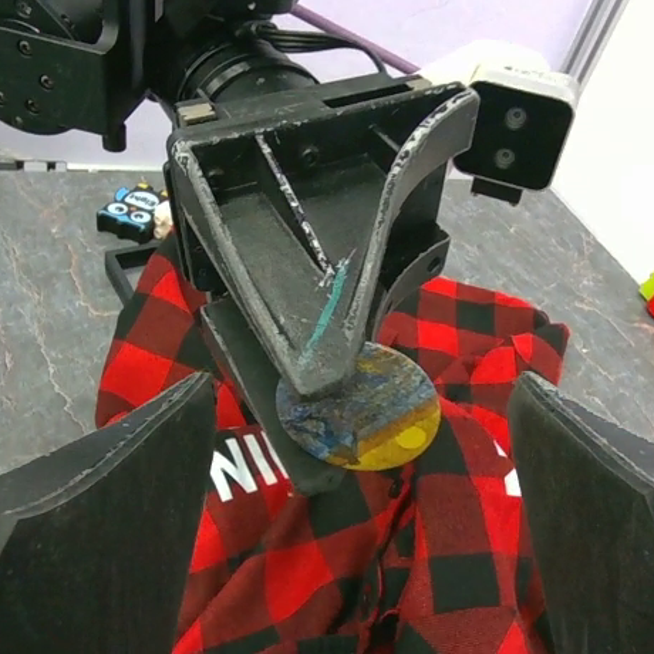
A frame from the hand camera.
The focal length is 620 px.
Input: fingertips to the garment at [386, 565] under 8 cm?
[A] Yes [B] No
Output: [B] No
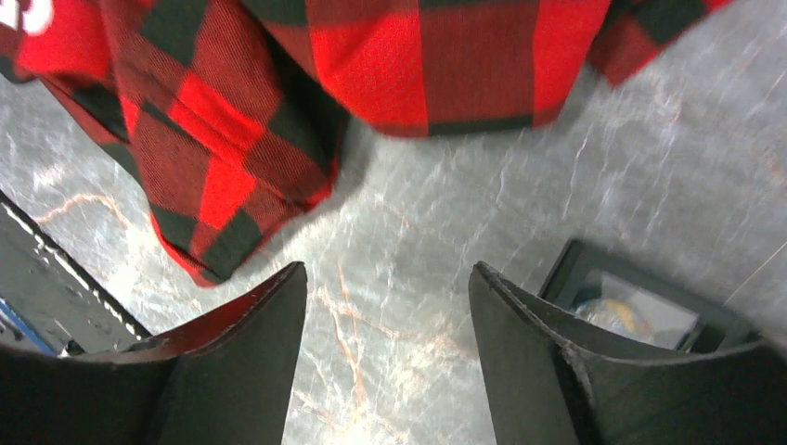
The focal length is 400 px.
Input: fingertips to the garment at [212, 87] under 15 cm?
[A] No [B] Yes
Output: [B] Yes
